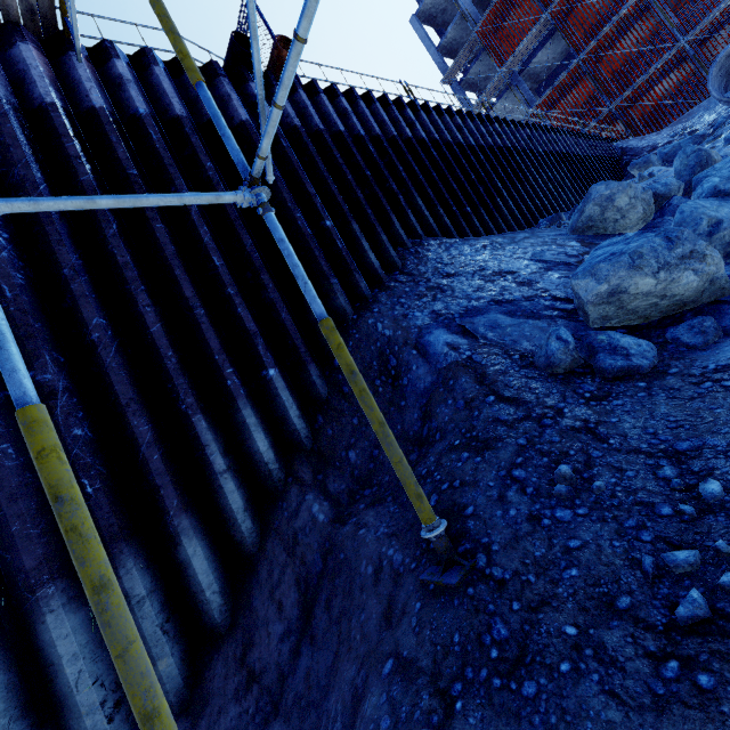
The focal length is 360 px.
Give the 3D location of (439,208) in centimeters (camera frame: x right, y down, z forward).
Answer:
(158, -331, 771)

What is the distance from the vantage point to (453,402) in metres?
3.56

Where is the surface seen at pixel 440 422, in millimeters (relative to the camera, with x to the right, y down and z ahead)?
(729, 553, 3506)

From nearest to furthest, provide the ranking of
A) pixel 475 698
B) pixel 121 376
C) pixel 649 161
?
pixel 475 698 < pixel 121 376 < pixel 649 161

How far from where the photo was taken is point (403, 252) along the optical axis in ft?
21.6

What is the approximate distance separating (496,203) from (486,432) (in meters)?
8.07

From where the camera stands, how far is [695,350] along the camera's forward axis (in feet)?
9.37

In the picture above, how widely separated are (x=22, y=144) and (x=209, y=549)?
188 inches

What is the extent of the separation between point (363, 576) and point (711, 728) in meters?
2.02

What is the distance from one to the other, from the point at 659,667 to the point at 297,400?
12.6ft

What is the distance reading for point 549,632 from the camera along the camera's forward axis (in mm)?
1586

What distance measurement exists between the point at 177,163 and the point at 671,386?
6031 mm

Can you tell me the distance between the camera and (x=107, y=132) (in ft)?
14.9

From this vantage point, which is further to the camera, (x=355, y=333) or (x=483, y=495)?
(x=355, y=333)

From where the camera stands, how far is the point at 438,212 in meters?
7.68

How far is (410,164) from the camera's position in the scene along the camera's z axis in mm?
7824

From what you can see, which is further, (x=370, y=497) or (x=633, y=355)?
(x=370, y=497)

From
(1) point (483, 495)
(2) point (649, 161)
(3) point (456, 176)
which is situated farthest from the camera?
(2) point (649, 161)

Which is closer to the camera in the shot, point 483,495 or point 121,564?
point 483,495

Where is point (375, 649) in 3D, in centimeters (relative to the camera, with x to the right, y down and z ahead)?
(7, 173, 222)

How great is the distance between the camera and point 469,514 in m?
2.39

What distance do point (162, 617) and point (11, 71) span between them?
6.34 metres

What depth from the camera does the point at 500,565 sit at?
6.55 ft
